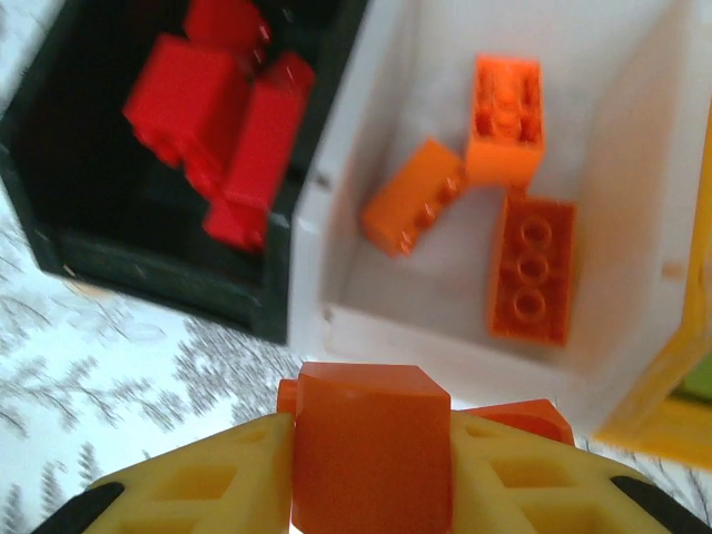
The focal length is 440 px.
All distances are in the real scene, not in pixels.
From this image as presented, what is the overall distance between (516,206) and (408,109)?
0.083 meters

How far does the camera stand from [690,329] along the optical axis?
0.409 ft

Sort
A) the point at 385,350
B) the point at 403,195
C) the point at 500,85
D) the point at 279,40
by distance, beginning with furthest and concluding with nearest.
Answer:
the point at 279,40 → the point at 500,85 → the point at 403,195 → the point at 385,350

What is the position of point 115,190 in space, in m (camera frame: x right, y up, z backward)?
(-0.120, 0.037, -0.212)

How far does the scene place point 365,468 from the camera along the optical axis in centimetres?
7.9

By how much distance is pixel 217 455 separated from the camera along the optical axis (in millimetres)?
72

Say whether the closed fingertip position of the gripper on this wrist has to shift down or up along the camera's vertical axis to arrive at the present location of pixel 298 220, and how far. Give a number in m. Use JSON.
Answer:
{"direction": "up", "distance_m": 0.050}

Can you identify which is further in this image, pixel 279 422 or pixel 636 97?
pixel 636 97

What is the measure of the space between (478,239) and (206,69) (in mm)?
142

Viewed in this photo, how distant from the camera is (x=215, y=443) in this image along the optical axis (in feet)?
0.249

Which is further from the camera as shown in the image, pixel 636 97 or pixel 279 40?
pixel 279 40

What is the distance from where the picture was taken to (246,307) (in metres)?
0.172

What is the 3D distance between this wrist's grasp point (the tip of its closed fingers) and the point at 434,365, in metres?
0.075

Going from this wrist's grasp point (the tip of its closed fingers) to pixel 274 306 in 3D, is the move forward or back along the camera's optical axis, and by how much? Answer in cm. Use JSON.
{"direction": "forward", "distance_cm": 7.0}

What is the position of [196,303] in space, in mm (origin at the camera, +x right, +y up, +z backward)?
(-68, -15, -180)

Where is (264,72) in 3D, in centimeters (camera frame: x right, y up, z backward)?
(-5.3, 10.8, -24.0)

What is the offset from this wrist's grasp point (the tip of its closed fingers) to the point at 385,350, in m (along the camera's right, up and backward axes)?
(0.009, 0.004, -0.072)

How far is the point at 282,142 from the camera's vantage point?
0.532ft

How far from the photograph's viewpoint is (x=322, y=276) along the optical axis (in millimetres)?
153

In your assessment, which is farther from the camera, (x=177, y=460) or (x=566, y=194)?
(x=566, y=194)

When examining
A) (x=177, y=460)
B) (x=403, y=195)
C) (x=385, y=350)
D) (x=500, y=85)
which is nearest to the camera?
(x=177, y=460)

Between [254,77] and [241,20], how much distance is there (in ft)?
0.092

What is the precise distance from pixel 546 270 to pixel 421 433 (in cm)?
12.8

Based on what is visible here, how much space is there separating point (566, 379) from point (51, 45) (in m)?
0.230

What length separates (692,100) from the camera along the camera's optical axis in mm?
141

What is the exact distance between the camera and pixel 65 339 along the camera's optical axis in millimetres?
217

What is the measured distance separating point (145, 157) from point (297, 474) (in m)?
0.201
